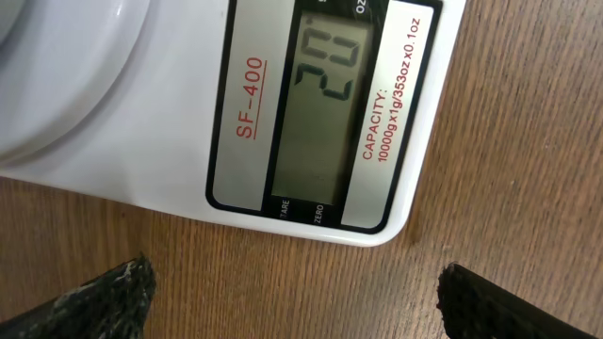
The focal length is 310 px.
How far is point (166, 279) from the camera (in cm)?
12.7
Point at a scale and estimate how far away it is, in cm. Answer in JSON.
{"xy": [236, 113], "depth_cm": 8.7}
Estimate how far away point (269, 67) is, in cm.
8.5
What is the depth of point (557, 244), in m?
0.104
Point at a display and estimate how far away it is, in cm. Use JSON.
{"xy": [334, 38], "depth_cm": 8.3}
